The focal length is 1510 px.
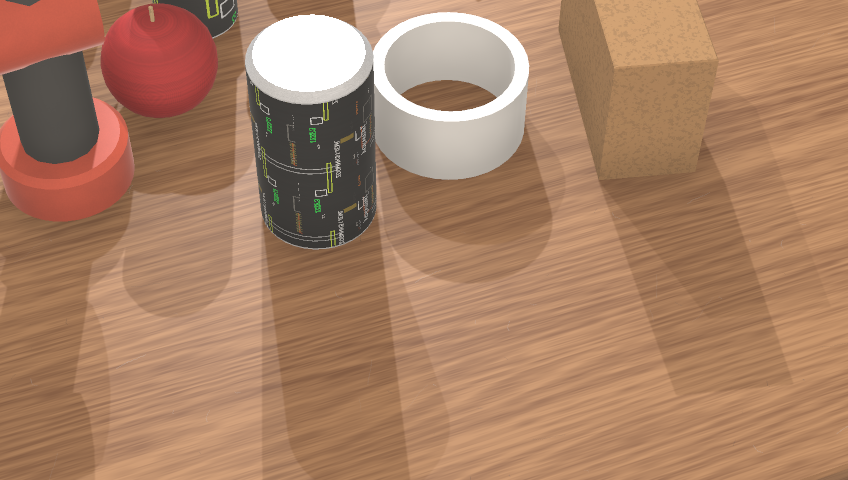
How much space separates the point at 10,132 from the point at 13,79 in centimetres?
6.7

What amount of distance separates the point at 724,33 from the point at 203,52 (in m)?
0.33

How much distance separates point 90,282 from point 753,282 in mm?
366

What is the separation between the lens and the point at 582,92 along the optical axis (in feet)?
2.98

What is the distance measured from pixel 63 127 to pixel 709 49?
1.164 ft

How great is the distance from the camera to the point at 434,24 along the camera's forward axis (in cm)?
90.4

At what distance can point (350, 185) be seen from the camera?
814mm

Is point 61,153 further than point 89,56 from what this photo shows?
No

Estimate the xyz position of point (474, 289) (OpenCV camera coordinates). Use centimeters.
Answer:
(2.8, 2.7, 83.3)

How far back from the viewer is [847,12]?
3.229 ft

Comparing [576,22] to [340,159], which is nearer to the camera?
[340,159]

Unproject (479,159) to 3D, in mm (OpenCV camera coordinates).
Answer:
(32, -47, 877)

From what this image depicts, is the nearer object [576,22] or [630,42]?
[630,42]

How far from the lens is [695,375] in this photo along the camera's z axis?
0.80m

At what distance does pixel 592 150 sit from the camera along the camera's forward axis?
0.90 meters

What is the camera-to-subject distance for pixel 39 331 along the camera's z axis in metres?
0.81

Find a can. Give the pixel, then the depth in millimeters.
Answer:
[313, 129], 772 millimeters

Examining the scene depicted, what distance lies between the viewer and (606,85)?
2.761 ft
